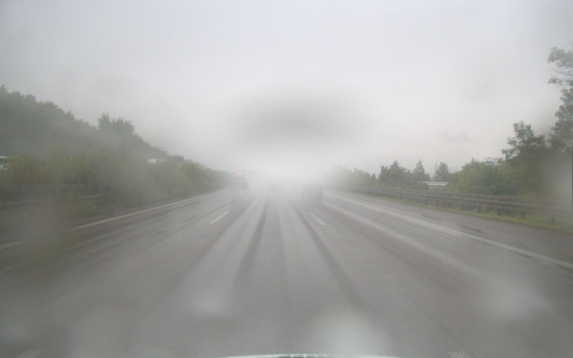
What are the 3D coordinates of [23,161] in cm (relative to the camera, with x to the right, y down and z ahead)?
(-757, -39, 1362)

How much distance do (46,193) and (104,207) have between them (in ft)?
15.6

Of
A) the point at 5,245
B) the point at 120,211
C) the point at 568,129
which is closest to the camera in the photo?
the point at 5,245

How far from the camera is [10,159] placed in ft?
42.8

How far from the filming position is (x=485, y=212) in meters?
23.2

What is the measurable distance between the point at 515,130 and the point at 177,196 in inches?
1104

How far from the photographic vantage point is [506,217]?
1896 cm

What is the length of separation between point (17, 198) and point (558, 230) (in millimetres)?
16136

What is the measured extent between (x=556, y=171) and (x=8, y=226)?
23.1 meters

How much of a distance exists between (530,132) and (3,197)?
39.4 metres

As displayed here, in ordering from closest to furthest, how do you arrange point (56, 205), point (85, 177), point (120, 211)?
point (56, 205), point (85, 177), point (120, 211)

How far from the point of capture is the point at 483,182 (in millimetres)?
28799

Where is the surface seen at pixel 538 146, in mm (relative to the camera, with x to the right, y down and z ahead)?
(19862, -2307, 38631)

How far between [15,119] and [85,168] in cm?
4085

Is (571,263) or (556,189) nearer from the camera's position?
(571,263)

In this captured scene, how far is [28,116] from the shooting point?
174ft

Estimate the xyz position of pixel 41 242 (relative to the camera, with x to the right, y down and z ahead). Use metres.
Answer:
(-6.10, 1.54, 11.80)

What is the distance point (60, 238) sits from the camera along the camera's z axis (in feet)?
41.1

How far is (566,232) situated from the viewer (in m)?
14.3

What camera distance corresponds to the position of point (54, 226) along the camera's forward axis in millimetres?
14541

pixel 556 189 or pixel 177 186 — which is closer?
pixel 556 189

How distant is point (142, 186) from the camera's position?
25.1m

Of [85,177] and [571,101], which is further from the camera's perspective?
[571,101]
